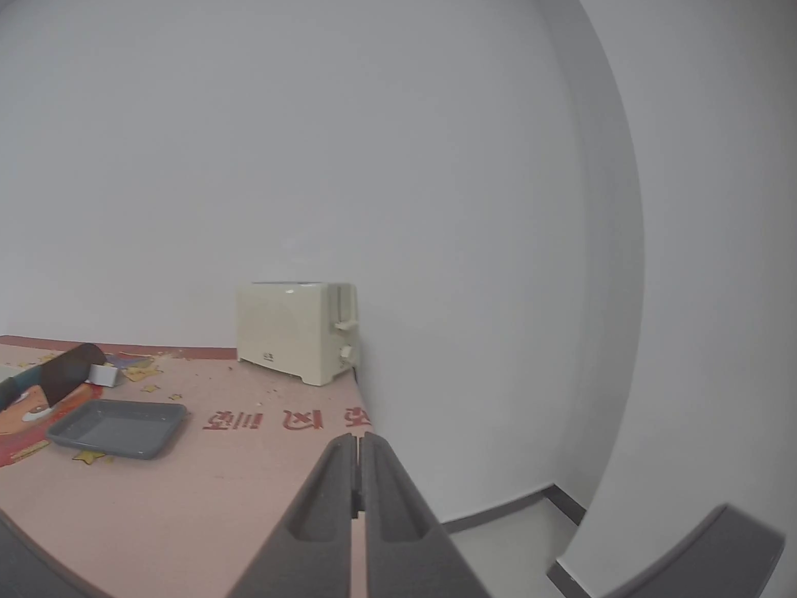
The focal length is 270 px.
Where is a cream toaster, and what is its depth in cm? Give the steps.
Position in the image: (294, 331)
Edges: (298, 282), (298, 376)
Apparent size = 376 − 282 = 94 px
True size ≈ 15.3 cm
Distance from the camera = focal length × true size ÷ apparent size = 270 × 15.3 ÷ 94 = 43.9 cm
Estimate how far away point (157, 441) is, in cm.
20.8
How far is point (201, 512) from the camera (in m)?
0.15
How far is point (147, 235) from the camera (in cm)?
54.6
